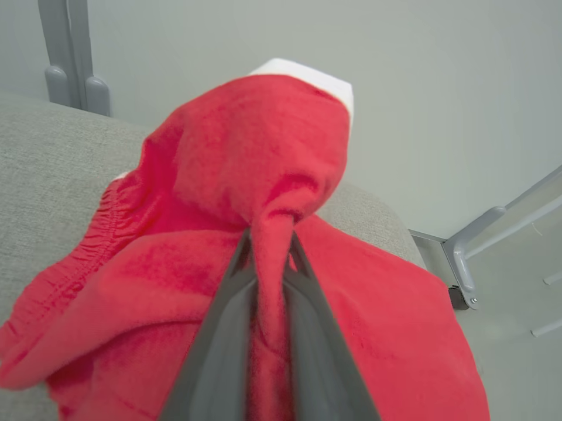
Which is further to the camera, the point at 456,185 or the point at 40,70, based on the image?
the point at 456,185

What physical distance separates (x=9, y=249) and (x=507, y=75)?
72.3cm

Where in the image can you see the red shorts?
(246, 175)

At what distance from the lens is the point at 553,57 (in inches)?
19.66

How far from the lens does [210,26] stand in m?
0.443

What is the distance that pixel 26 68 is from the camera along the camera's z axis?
46.4 centimetres

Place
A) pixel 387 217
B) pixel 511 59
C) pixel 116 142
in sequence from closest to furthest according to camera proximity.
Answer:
pixel 116 142, pixel 387 217, pixel 511 59

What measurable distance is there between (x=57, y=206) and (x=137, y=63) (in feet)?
1.281

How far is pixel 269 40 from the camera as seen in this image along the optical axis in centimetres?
46.4

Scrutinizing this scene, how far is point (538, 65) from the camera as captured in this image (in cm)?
51.2

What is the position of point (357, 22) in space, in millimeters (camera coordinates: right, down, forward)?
(118, -293, 454)

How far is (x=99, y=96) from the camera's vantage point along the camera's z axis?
1.684 ft

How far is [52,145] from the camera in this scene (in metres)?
0.224

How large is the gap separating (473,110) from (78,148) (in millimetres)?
661

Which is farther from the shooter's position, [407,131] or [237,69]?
[407,131]

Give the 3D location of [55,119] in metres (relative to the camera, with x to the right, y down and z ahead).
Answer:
(-0.208, -0.084, 0.247)

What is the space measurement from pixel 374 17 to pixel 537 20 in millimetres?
261

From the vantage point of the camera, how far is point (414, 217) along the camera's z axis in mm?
830
